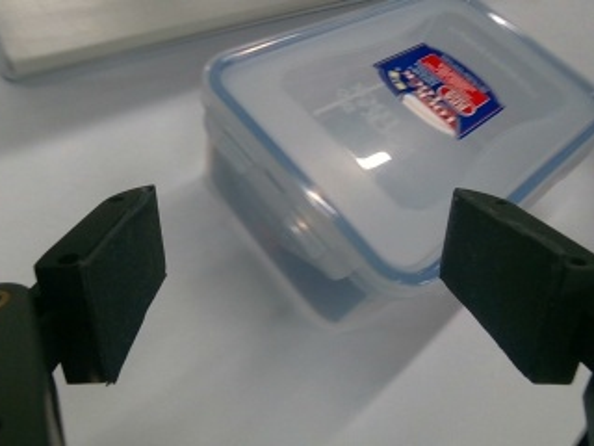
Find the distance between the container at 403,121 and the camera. 16.8 cm
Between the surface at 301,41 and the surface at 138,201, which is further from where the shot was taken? the surface at 301,41
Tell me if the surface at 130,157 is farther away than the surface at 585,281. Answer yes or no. yes
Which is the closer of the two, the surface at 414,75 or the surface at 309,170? the surface at 309,170
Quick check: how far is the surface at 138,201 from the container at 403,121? 11.6 cm
